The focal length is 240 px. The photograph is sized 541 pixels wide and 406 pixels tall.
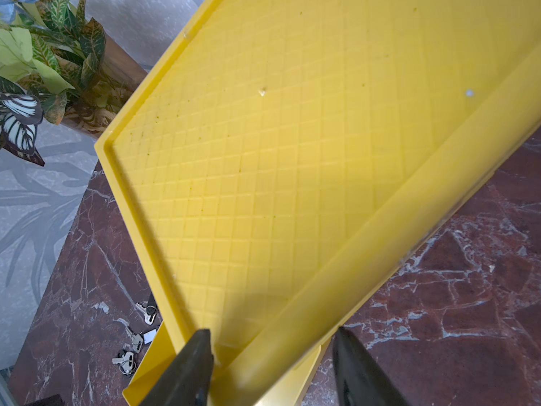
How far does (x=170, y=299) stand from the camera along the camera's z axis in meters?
0.122

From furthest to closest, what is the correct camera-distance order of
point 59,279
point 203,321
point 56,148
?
point 56,148 > point 59,279 > point 203,321

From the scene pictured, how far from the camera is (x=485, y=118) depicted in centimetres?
7.3

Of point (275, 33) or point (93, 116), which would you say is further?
point (93, 116)

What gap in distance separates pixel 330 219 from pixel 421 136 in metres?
0.043

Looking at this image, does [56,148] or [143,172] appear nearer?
[143,172]

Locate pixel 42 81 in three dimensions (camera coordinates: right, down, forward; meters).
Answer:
(-0.307, -0.153, 0.329)

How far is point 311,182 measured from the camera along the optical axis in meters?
0.107

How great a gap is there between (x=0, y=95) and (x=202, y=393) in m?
0.382

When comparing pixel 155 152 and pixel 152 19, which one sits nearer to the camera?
pixel 155 152

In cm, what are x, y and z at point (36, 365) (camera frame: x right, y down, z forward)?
(-48.3, 31.2, 50.7)

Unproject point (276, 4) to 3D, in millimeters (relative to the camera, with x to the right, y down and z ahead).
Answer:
(4, -111, 144)

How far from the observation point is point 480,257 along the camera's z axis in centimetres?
24.3

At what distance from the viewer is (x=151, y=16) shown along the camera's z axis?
1.481 feet

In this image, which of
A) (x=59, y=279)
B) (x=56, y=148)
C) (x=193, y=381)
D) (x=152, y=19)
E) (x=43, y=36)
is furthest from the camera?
(x=56, y=148)

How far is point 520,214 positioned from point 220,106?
0.299 metres

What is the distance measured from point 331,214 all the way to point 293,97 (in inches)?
2.38

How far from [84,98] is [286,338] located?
1.472ft

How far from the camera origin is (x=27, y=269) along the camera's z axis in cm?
58.3

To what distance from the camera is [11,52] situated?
0.355 metres

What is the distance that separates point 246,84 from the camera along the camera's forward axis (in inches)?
5.42

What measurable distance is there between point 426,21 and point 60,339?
70.6 cm

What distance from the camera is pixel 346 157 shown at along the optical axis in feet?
0.331
